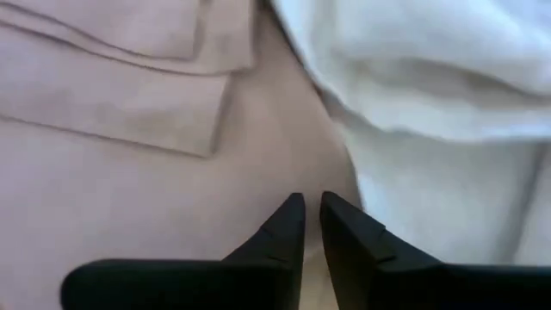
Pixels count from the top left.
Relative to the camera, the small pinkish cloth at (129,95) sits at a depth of 11.0 cm.
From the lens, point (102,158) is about 10.6 cm away.
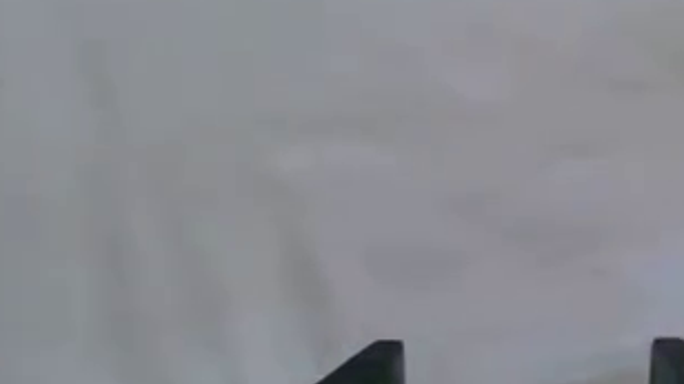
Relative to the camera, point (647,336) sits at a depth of 15.4 cm.
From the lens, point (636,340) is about 15.4 cm away.
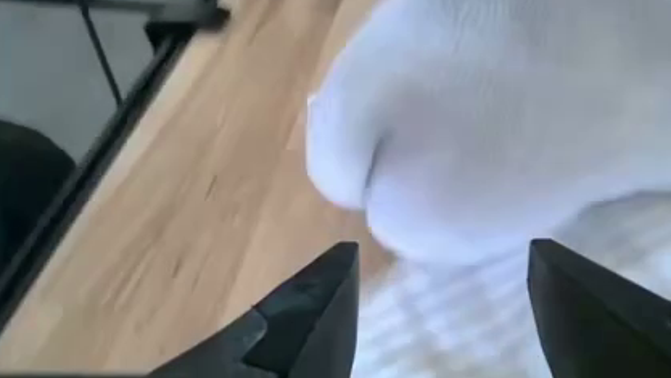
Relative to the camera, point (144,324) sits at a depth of 24.7 cm.
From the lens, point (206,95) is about 34.7 cm away.
